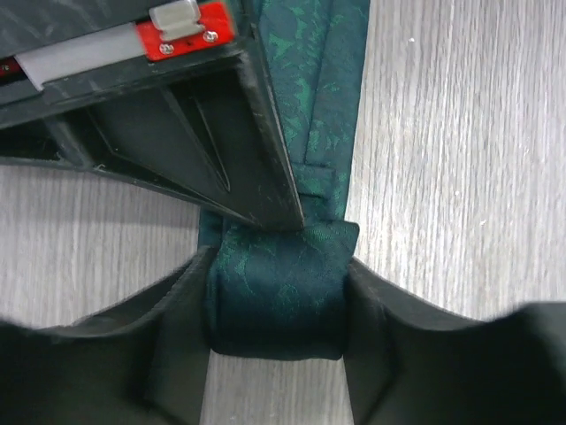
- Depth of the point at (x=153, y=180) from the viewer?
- Looks like 12 centimetres.
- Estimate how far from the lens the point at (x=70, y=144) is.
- Roughly 10 centimetres.
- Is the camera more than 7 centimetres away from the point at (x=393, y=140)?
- Yes.
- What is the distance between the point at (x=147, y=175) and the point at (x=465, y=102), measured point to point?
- About 15 centimetres apart.
